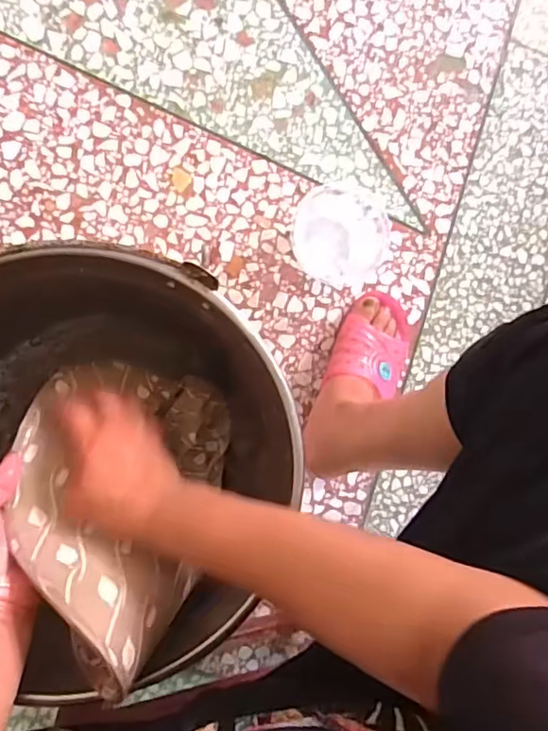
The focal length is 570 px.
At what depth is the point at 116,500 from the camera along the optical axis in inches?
15.92

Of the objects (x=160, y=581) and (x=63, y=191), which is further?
(x=63, y=191)

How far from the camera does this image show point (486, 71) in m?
0.746

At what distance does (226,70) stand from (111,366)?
0.395 meters

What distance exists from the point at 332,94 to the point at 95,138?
293 mm

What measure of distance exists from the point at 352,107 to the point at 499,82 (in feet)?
0.665

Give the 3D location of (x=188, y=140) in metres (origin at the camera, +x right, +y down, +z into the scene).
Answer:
(-0.103, -0.271, 0.690)

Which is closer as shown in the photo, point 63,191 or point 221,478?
point 221,478

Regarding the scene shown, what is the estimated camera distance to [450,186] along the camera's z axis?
74.2 centimetres

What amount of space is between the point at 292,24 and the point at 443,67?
201mm

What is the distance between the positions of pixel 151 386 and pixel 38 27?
44.7cm

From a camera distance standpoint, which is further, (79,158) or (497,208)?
(497,208)

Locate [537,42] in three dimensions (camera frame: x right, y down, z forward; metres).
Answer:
(0.347, -0.426, 0.758)

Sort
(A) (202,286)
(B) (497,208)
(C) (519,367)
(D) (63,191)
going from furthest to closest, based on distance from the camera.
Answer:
1. (B) (497,208)
2. (D) (63,191)
3. (A) (202,286)
4. (C) (519,367)

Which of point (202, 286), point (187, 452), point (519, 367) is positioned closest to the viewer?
point (519, 367)

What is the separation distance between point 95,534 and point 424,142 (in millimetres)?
610

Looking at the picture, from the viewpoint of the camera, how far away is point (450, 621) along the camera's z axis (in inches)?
11.20

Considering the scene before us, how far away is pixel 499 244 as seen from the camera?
2.482 ft

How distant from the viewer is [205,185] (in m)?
0.694

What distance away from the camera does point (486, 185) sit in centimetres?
75.0

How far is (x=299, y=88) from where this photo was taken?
0.709 metres

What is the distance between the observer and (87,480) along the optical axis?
410 millimetres

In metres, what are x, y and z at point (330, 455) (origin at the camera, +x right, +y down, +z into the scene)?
(0.060, 0.096, 0.614)
